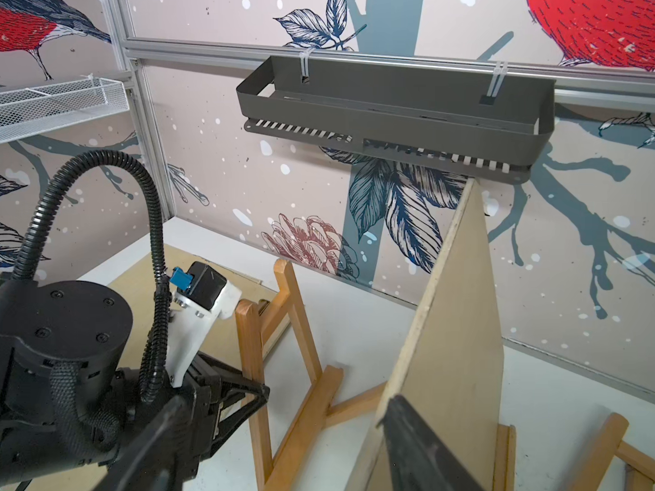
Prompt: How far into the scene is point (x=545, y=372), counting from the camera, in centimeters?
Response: Depth: 58.2 cm.

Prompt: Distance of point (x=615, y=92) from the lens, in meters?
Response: Around 0.396 m.

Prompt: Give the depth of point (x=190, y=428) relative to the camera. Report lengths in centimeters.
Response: I'd say 21.3 cm.

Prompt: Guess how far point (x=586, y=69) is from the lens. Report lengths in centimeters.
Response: Roughly 40.2 cm.

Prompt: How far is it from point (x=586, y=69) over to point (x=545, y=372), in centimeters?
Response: roughly 44.4 cm

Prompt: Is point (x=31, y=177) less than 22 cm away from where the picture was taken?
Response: No

